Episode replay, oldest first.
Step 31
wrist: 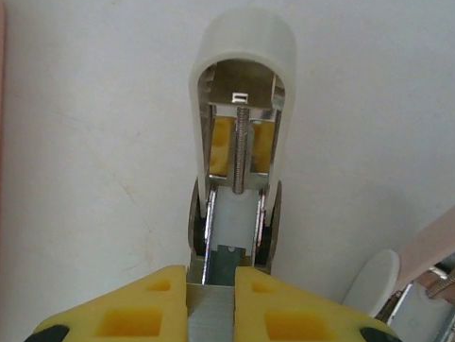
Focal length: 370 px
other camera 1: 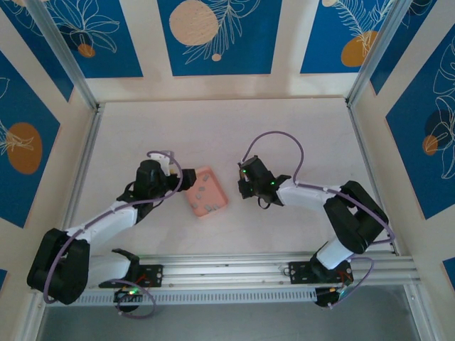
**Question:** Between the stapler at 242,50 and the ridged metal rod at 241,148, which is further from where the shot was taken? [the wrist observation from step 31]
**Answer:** the ridged metal rod

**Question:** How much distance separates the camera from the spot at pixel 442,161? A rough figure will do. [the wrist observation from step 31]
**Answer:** about 5 inches

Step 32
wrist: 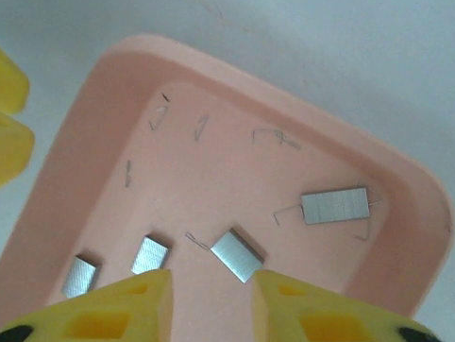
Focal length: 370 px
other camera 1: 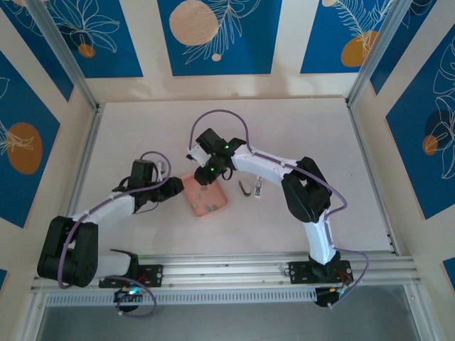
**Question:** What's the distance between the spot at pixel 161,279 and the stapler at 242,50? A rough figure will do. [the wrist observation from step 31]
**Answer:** about 2 inches

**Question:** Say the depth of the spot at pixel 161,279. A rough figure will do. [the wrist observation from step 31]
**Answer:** about 3 inches

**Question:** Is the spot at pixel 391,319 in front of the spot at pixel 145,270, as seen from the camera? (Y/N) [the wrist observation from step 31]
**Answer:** Y

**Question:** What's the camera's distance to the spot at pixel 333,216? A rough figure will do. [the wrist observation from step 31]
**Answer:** about 5 inches

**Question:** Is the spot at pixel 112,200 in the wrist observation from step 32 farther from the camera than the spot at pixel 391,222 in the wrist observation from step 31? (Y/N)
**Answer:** Y

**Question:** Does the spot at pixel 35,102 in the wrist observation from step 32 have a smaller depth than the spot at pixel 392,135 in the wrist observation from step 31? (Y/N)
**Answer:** N

